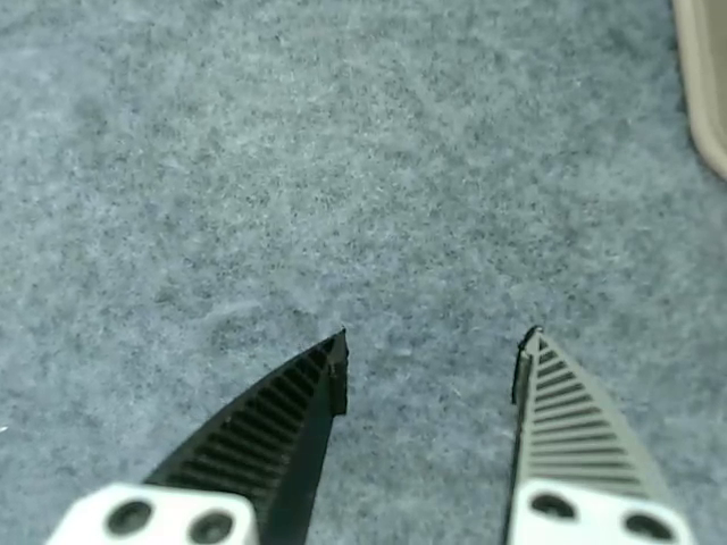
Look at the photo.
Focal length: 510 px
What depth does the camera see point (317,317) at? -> It's about 0.134 m away.
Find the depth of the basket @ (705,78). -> Its depth is about 0.123 m.
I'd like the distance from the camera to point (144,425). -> 0.138 m, roughly.
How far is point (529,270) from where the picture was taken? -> Somewhere near 0.128 m.
